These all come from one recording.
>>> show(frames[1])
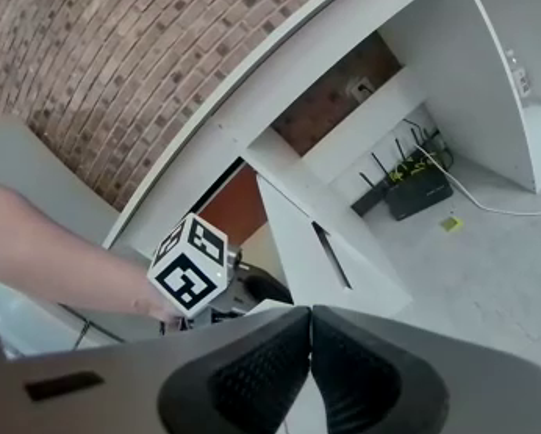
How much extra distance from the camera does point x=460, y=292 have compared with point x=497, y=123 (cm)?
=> 10.5 centimeters
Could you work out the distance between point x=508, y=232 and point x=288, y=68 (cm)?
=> 74.4 centimeters
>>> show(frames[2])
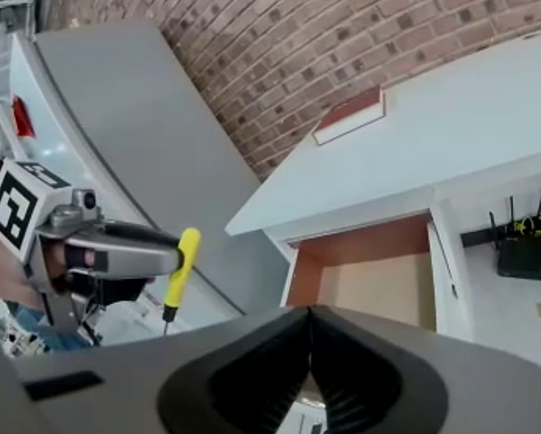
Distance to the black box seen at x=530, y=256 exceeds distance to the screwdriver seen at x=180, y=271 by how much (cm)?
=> 32.8 centimeters
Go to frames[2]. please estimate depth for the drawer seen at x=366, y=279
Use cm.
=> 47.2 centimeters
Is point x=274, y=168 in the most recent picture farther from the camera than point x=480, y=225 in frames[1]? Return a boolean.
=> true
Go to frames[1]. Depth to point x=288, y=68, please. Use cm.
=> 32.9 centimeters
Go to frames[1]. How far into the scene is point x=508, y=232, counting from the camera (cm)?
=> 48.8 centimeters
